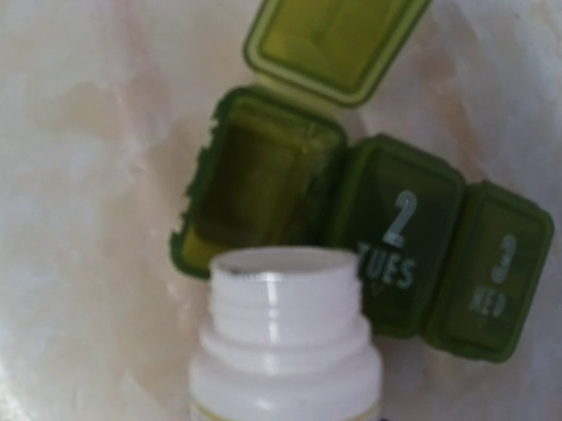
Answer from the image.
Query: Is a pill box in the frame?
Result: Yes.
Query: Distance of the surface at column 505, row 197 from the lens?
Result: 99 mm.
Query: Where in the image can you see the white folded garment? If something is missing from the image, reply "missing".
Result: missing
